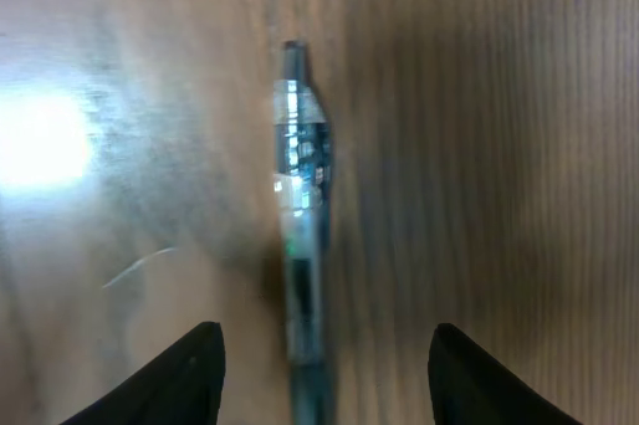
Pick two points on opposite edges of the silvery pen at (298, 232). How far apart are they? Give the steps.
Real span ~ 1.4 cm
Edges: (281, 233), (329, 232)
Span in pixels = sqrt((329 - 281)**2 + (233 - 232)**2) = 48 px
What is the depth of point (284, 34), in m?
0.106
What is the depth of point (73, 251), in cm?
10.5
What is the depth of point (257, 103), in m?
0.108
